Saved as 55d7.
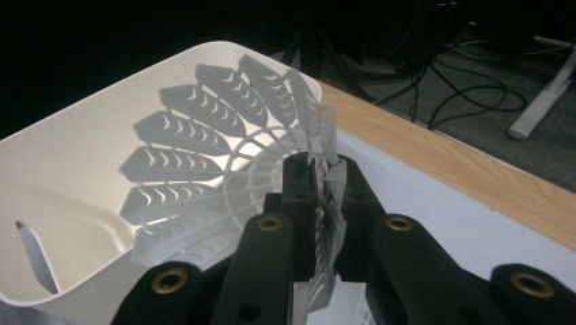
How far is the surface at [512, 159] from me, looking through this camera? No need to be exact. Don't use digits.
one hundred fifteen centimetres

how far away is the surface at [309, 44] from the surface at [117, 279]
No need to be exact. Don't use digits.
one hundred forty-six centimetres

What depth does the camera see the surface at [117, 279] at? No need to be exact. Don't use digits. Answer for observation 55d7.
eighteen centimetres

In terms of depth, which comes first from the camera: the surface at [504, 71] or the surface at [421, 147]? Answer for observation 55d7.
the surface at [421, 147]

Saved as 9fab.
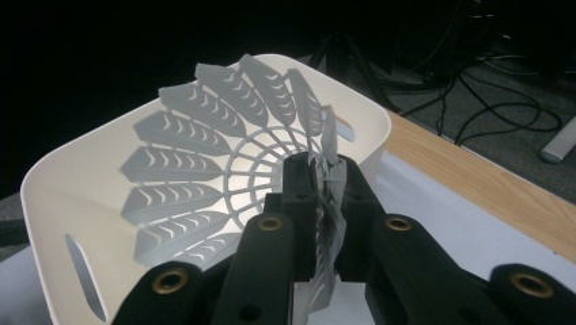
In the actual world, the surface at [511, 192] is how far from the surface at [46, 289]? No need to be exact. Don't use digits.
forty-seven centimetres

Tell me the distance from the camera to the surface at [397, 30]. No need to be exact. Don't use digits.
one hundred twenty-seven centimetres

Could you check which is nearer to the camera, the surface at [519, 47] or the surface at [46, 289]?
the surface at [46, 289]

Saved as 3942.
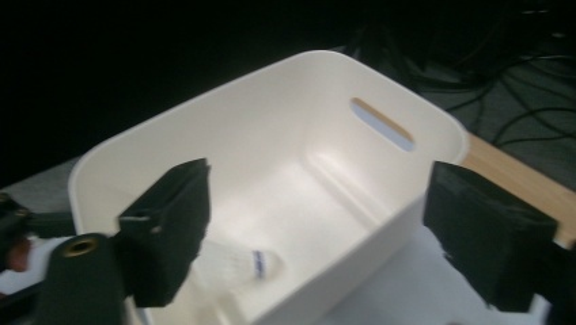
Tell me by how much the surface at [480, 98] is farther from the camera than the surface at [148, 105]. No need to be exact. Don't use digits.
twenty-one centimetres

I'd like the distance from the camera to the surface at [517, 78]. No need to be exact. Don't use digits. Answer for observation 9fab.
one hundred fifty-three centimetres

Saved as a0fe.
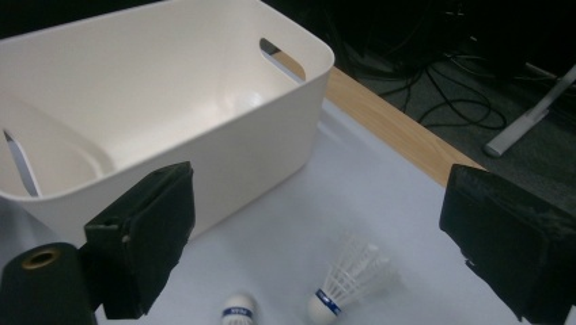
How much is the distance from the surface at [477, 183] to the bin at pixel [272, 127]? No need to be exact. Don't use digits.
eighteen centimetres

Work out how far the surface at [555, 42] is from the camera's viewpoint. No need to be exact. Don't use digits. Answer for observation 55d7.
one hundred fifty-five centimetres

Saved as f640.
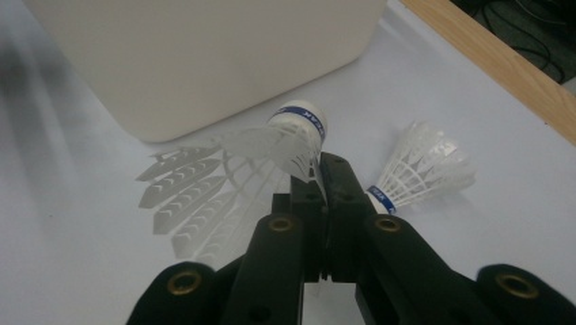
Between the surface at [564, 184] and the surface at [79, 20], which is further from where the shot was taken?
the surface at [564, 184]

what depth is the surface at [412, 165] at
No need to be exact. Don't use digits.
twenty-one centimetres

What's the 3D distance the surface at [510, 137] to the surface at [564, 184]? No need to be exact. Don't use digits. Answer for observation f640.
six centimetres

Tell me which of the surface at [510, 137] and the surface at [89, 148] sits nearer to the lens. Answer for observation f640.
the surface at [89, 148]

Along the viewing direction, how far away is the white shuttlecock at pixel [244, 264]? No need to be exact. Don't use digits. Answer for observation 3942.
thirty-one centimetres

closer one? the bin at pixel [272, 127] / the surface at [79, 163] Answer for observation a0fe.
the bin at pixel [272, 127]

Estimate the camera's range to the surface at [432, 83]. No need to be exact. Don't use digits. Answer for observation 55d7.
one hundred fifty-one centimetres

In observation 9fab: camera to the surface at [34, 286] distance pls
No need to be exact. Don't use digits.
thirty-two centimetres

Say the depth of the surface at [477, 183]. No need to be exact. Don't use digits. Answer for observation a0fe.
eight centimetres

